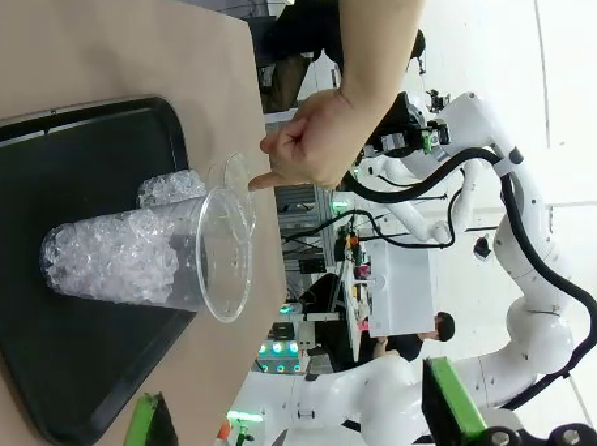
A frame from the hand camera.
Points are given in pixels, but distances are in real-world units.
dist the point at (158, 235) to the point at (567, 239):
465.7 centimeters.
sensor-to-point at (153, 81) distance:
51.6 centimeters.
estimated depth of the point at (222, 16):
73.9 centimeters.
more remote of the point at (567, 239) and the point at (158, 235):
The point at (567, 239).
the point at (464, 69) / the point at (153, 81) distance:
402.7 centimeters.
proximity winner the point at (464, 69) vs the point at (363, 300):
The point at (363, 300).
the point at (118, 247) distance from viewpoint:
29.8 centimeters.
